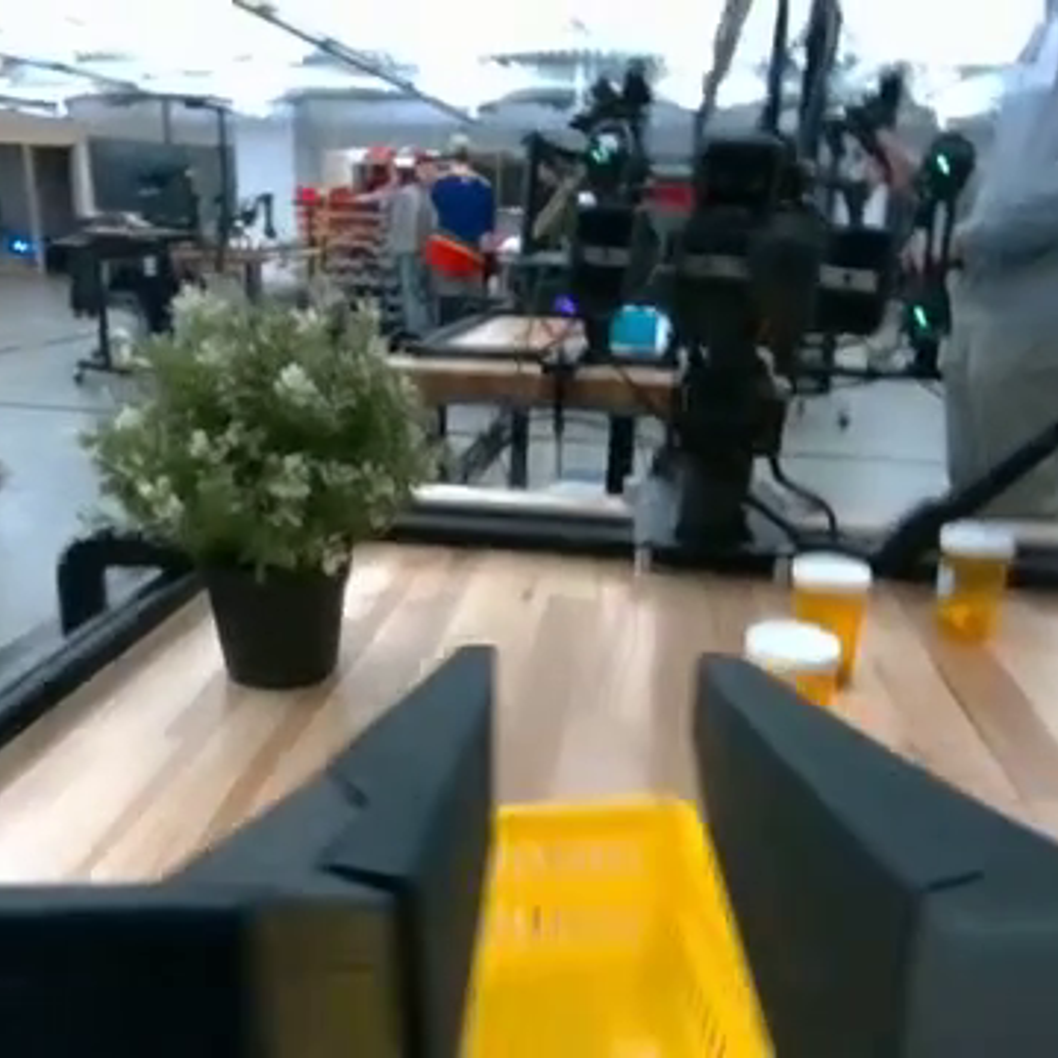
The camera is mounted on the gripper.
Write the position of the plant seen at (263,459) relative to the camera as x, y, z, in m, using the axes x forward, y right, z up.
0.480, -0.130, 0.039
